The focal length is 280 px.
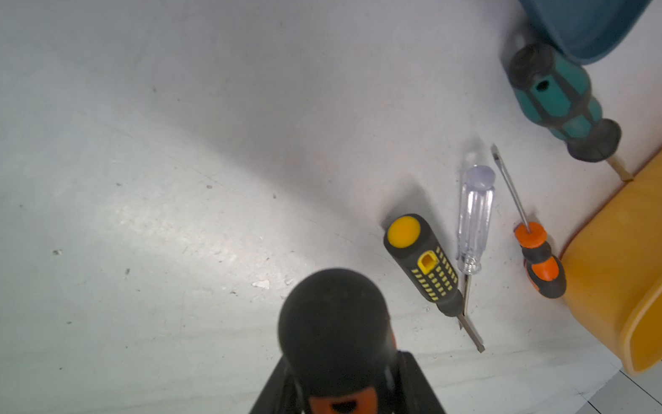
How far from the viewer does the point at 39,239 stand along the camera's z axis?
0.11 meters

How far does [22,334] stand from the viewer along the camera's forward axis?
12.4cm

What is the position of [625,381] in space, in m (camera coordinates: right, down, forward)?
(0.559, 0.311, 0.521)

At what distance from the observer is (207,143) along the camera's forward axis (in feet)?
0.38

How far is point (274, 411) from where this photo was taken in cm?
6.9

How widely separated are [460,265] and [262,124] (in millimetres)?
158

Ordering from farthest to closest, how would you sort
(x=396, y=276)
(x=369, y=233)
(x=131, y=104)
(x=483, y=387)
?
(x=483, y=387) → (x=396, y=276) → (x=369, y=233) → (x=131, y=104)

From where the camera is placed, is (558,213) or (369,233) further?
(558,213)

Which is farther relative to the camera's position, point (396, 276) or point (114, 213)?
point (396, 276)

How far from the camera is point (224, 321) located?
15.6cm

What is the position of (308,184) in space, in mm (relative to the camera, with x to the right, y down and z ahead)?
(-10, -10, 137)

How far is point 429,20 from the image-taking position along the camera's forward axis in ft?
0.40

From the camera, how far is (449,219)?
7.07 inches

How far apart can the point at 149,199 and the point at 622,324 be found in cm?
30.3

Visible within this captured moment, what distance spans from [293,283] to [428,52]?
129mm

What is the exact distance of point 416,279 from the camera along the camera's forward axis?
0.16 m

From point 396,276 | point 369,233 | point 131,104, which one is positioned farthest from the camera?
point 396,276

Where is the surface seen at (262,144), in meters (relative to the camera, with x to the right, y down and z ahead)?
(-0.029, -0.025, 0.122)

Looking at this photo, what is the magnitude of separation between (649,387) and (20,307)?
844 millimetres

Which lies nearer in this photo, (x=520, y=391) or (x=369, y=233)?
(x=369, y=233)

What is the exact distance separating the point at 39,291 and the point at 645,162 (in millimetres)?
406

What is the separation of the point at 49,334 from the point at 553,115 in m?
0.25

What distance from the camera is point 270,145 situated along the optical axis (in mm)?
123
